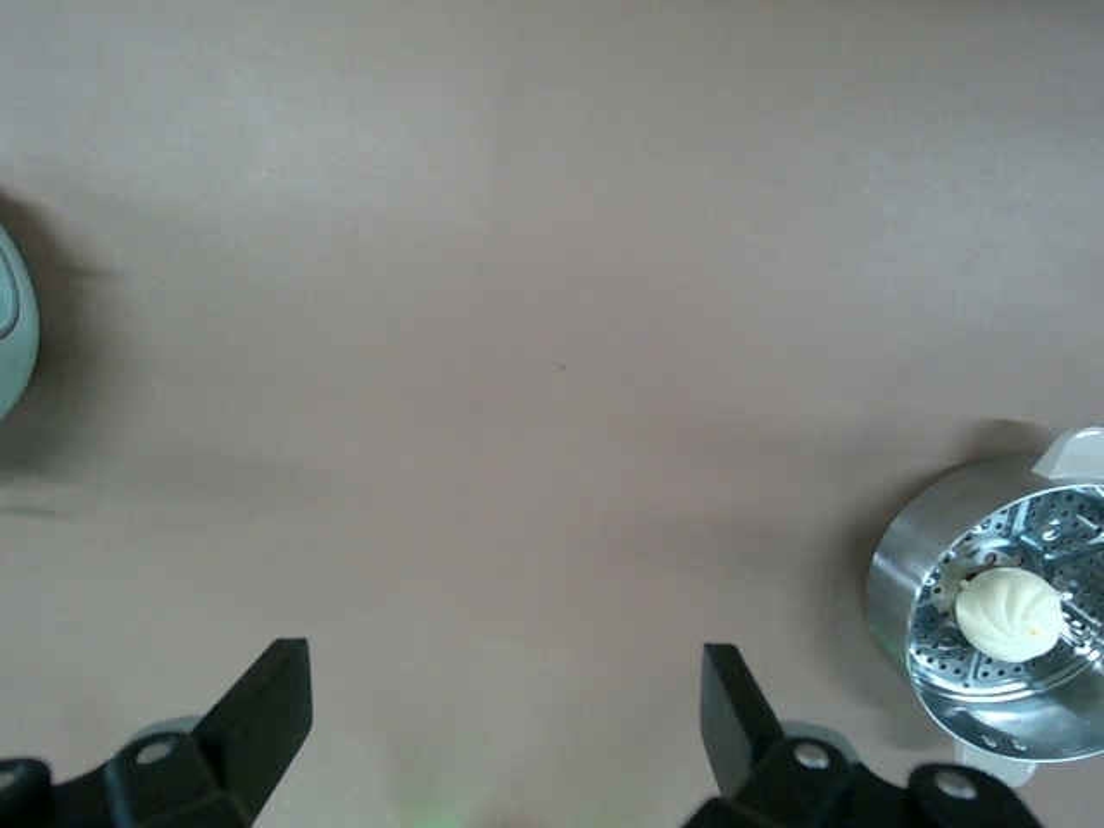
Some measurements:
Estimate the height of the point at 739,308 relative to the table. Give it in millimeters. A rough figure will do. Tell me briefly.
It's 0 mm up.
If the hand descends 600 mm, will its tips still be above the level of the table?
no
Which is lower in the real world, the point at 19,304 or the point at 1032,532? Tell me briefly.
It's the point at 1032,532.
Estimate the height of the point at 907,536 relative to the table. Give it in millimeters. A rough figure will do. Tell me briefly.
It's 30 mm up.
